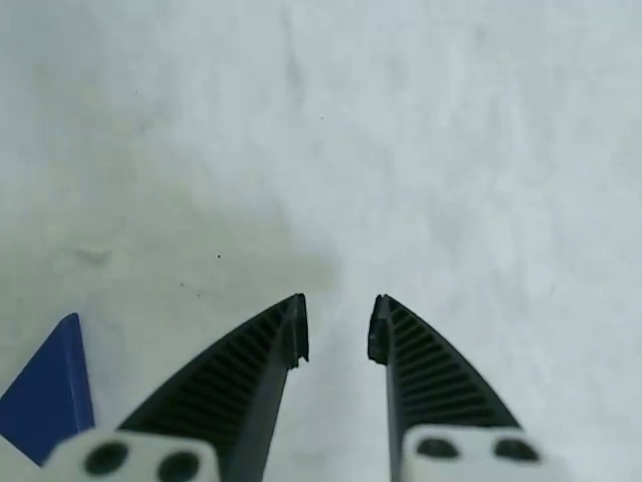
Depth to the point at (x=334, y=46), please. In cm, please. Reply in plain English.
From where the picture was taken, the point at (x=334, y=46) is about 13.4 centimetres away.
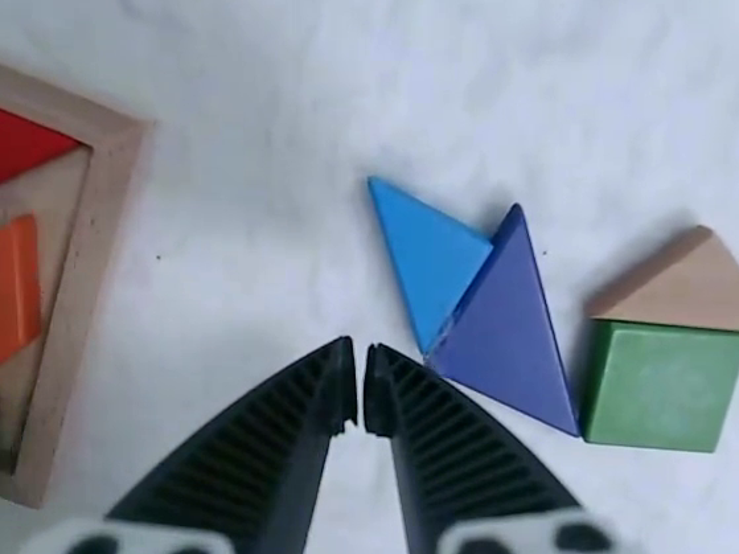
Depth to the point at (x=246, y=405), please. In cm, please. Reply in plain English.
From where the picture was taken, the point at (x=246, y=405) is about 11.1 centimetres away.
